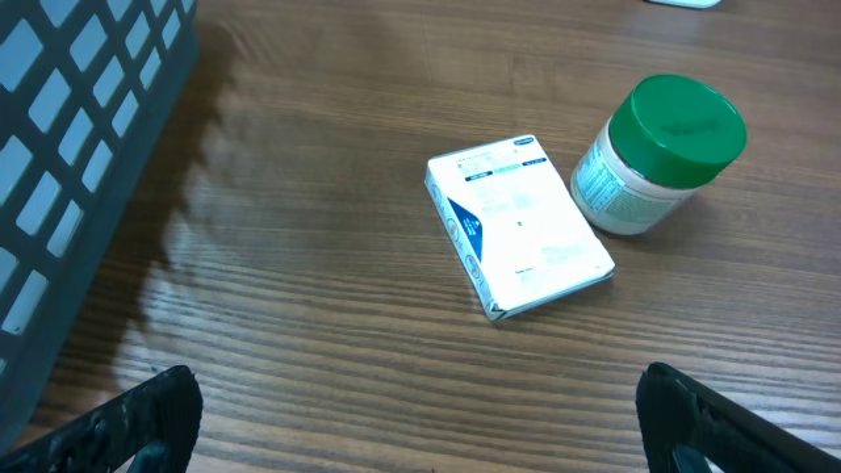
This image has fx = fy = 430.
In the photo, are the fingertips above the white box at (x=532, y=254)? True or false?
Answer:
False.
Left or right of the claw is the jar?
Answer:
Right.
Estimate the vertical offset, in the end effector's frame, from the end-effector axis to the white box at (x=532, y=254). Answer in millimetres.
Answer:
Down by 48mm.
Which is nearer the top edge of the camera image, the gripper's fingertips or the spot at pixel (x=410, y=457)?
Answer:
The gripper's fingertips.
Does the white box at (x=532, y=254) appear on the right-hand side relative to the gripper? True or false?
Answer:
True.
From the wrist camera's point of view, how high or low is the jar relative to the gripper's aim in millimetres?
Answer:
Up by 21mm.
